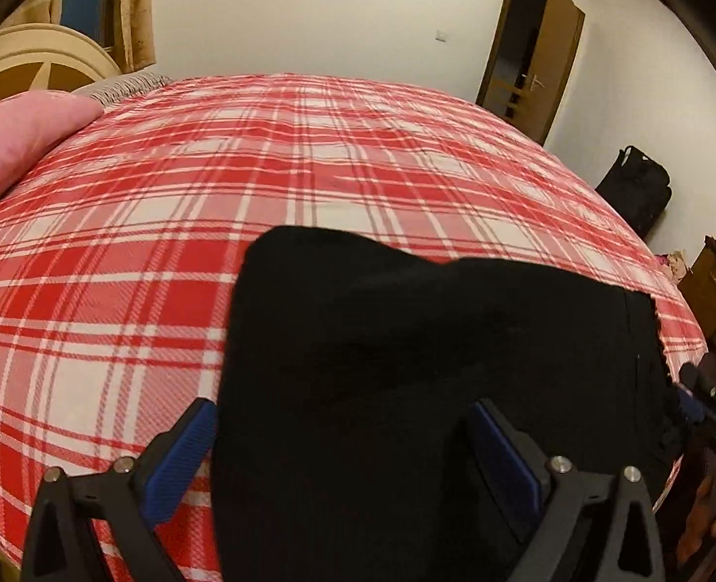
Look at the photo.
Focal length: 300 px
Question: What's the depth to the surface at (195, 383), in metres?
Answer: 0.126 metres

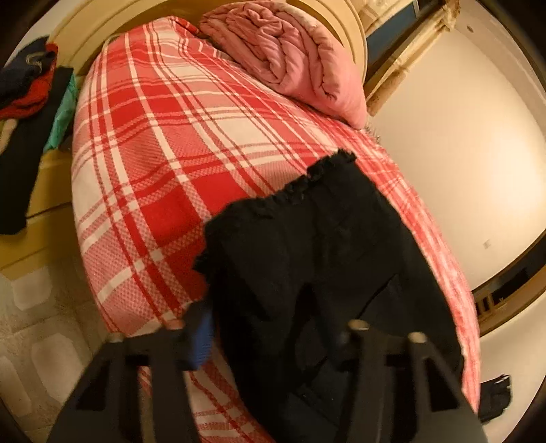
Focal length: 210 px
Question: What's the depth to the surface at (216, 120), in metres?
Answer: 0.183 metres

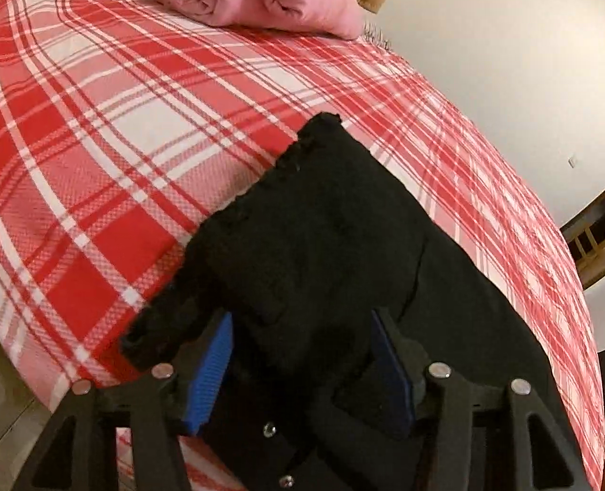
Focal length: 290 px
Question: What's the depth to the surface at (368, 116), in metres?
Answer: 0.336 metres

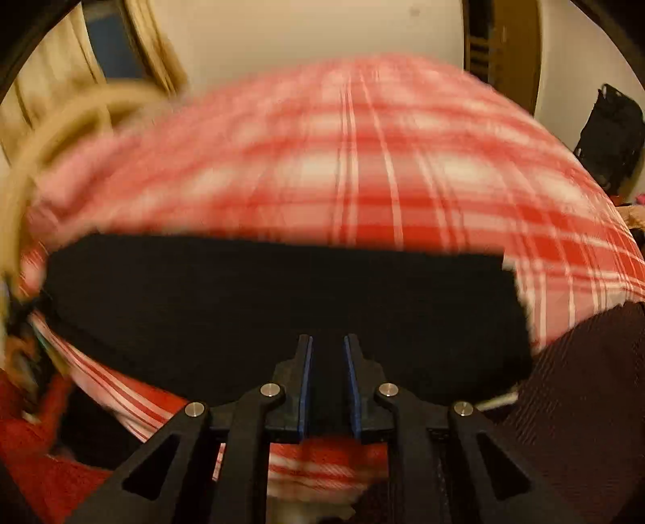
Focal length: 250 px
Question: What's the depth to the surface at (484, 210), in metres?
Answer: 0.216 metres

